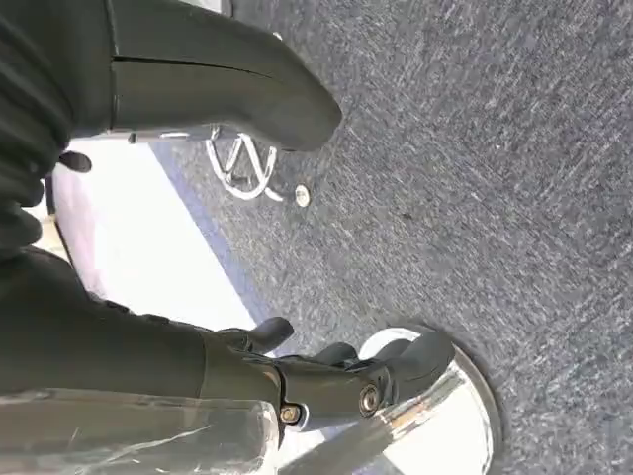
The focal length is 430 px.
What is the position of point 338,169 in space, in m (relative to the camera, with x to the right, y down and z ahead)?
(0.043, -0.126, 0.799)

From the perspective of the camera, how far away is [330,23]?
72.5cm

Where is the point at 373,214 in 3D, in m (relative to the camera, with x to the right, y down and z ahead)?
(0.102, -0.041, 0.757)

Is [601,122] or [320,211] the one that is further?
[320,211]

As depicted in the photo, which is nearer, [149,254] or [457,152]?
[457,152]

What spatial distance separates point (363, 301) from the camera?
2.752 ft

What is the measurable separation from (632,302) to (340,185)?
0.493 m

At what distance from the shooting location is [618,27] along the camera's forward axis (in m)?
0.421

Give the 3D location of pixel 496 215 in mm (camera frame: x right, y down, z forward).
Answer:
(247, -31, 576)

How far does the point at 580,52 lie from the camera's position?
45.3 centimetres

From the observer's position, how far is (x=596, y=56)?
44.2 centimetres

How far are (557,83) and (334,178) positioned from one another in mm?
420

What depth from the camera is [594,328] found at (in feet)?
1.667

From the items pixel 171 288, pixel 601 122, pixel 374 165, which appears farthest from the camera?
pixel 171 288

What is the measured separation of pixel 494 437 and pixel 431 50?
588 millimetres

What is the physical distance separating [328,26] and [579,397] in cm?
68.4

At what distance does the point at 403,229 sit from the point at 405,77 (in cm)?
23.9

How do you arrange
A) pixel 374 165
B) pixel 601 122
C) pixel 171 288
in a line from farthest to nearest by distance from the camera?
pixel 171 288
pixel 374 165
pixel 601 122

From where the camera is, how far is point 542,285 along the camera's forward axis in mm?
548

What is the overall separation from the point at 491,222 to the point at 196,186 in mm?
937

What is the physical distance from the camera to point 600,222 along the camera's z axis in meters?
0.476

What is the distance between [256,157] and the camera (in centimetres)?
93.5

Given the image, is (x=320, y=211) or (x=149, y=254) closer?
(x=320, y=211)
